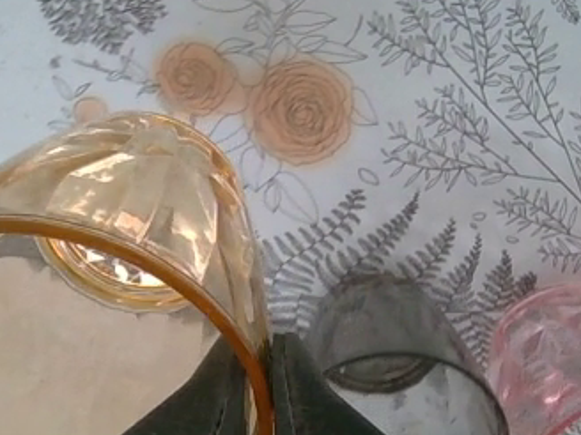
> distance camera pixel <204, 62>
~0.258 m.
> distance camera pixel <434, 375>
~0.300 m.
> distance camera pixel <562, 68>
~0.254 m.
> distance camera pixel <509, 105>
~0.260 m.
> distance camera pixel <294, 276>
~0.287 m.
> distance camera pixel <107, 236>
~0.124 m.
